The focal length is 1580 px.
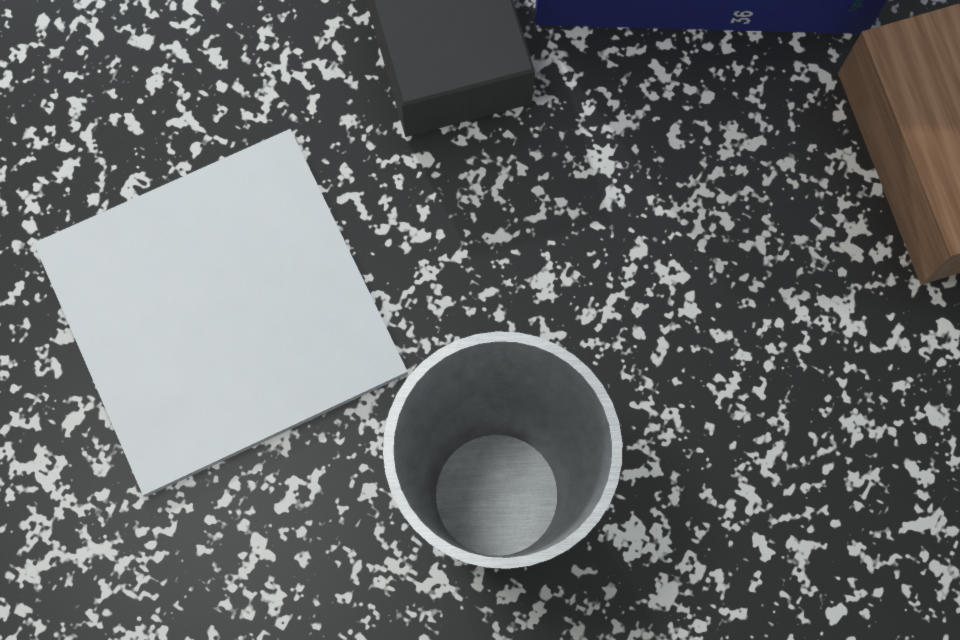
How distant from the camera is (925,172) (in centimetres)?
55.3

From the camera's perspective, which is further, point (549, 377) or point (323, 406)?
point (323, 406)

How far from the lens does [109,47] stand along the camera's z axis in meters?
0.603

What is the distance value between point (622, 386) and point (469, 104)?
11.7 cm

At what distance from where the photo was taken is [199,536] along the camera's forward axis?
558mm

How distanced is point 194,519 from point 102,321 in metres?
0.079

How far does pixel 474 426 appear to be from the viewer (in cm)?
54.8

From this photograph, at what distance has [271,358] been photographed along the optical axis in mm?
569

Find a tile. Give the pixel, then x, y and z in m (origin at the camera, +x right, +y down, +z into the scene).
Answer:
(219, 311), at (-0.094, -0.003, 0.573)

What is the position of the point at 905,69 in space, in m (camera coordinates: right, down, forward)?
(0.151, -0.089, 0.562)

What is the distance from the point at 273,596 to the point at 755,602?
169 mm

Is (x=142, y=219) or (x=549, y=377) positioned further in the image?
(x=142, y=219)

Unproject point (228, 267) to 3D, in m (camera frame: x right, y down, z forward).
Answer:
(-0.092, -0.019, 0.577)

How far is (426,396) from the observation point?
484 mm

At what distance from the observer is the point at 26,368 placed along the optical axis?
57.2 centimetres

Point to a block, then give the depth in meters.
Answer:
[914,129], 0.557 meters

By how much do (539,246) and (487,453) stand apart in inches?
3.17

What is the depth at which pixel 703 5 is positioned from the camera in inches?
23.03
